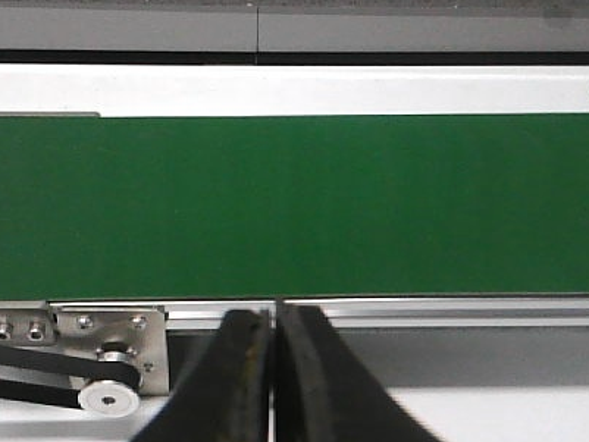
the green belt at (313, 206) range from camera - 38.7 centimeters.
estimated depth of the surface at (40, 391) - 33.8 centimeters.
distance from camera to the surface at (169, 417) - 8.1 centimeters.
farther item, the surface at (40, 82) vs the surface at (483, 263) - The surface at (40, 82).
